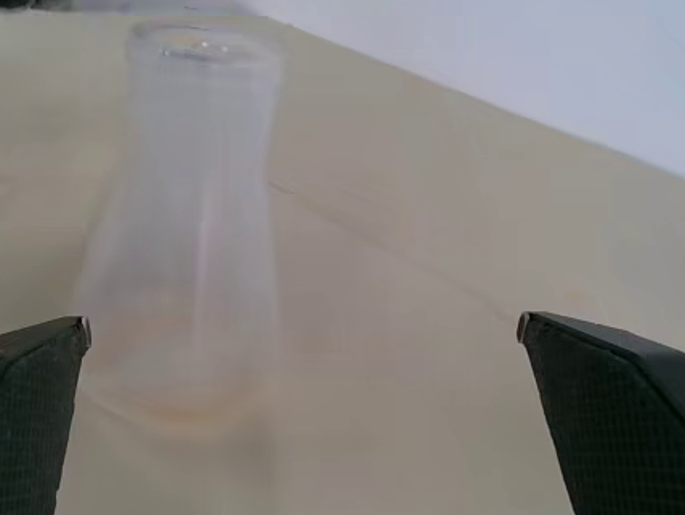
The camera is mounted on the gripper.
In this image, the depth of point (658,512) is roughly 70mm.
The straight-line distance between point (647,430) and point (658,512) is 9mm.
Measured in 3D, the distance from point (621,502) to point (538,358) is 29mm.
